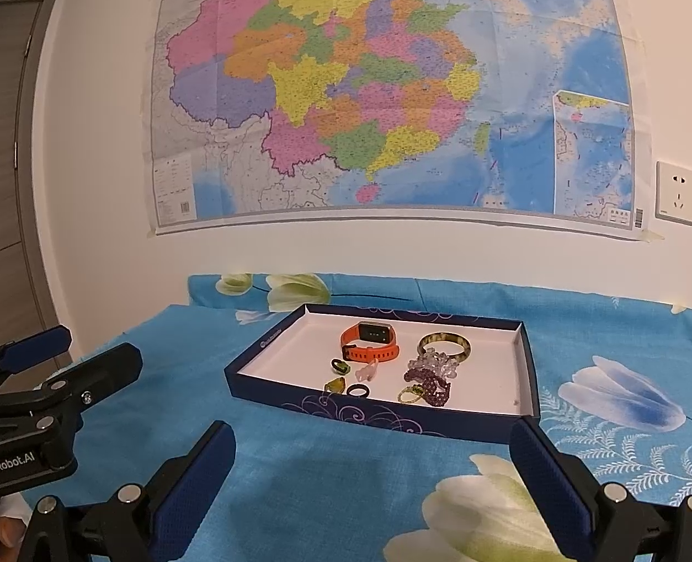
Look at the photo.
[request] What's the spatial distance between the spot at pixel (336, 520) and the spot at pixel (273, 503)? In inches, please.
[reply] About 1.9 in
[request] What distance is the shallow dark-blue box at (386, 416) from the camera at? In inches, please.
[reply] About 10.3 in
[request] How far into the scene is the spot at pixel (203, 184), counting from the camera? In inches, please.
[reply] About 24.2 in
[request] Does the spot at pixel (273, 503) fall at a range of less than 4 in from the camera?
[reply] No
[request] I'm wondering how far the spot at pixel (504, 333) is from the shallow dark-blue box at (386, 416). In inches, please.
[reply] About 8.3 in
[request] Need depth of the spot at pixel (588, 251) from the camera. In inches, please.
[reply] About 16.1 in
